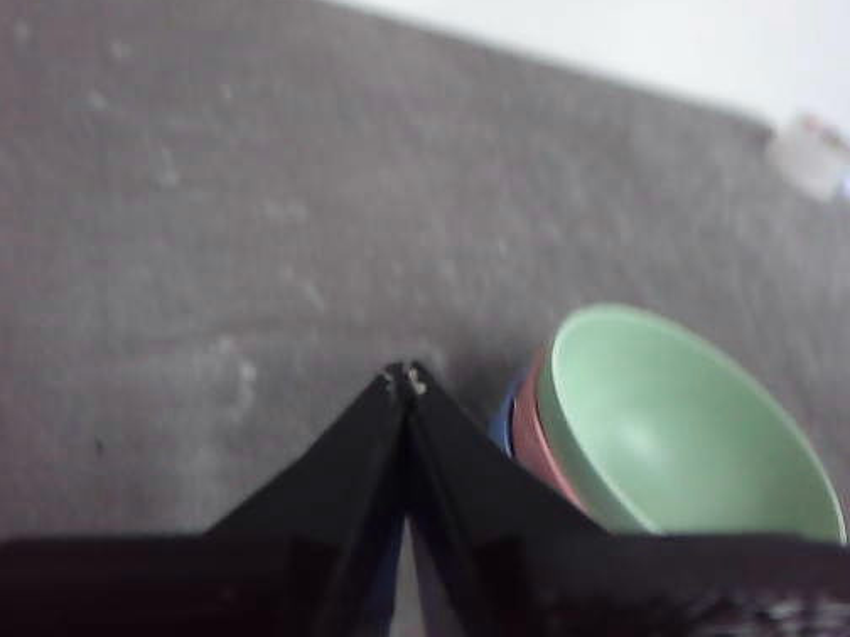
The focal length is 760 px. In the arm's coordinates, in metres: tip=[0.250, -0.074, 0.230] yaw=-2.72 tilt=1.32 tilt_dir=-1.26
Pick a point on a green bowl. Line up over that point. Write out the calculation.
Green bowl: at (687, 428)
Going straight down, the gripper lands: below the picture
Error right in the picture ≈ 0.234 m
Error up in the picture ≈ 0.181 m
Picture right, in the arm's axes = (cos(yaw), sin(yaw)) = (cos(-2.72), sin(-2.72)) = (-0.912, -0.409)
Picture up, in the arm's axes = (-sin(yaw), cos(yaw)) = (0.409, -0.912)
Move = error right × picture right + error up × picture up = 0.234 × (-0.912, -0.409) + 0.181 × (0.409, -0.912) = (-0.139, -0.261) m
New position = tip + move = (0.250, -0.074) + (-0.139, -0.261) = (0.111, -0.335) m
Distance to move = √((-0.139)² + (-0.261)²) = 0.296 m
Already lined up (within 0.02 m)? 0.296 ≥ 0.02, so no
